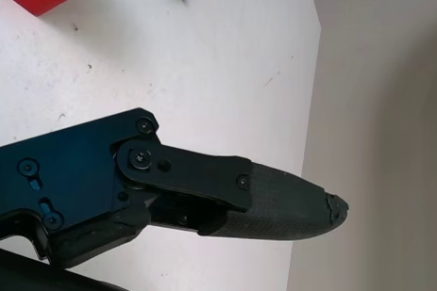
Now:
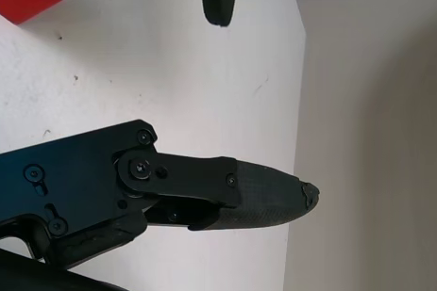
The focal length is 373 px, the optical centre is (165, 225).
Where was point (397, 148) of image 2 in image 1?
[409, 143]
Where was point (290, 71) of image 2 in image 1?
[303, 64]
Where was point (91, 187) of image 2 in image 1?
moved
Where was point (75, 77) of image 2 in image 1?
[89, 66]
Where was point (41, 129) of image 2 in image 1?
[56, 113]
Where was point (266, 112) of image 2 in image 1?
[277, 105]
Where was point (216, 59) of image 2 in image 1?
[227, 51]
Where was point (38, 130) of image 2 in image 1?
[53, 114]
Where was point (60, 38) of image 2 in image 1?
[76, 29]
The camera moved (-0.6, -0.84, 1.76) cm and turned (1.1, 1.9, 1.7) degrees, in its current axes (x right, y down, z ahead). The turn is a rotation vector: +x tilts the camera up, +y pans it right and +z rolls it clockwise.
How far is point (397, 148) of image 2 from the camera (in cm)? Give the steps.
Match in image 1: (409, 143)
Lens distortion: small
Corrected for the turn = (409, 143) rotated by (-1.1, -1.9, -1.7) degrees = (388, 145)
Parallax in x = 388 - 397 = -9 px, too small to triangulate
Depth by eye ~ 71.5 cm
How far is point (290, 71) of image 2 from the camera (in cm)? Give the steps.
Match in image 1: (303, 64)
Lens distortion: small
Corrected for the turn = (303, 64) rotated by (-1.1, -1.9, -1.7) degrees = (283, 70)
Parallax in x = 283 - 290 = -7 px, too small to triangulate
Depth by eye ~ 70.8 cm
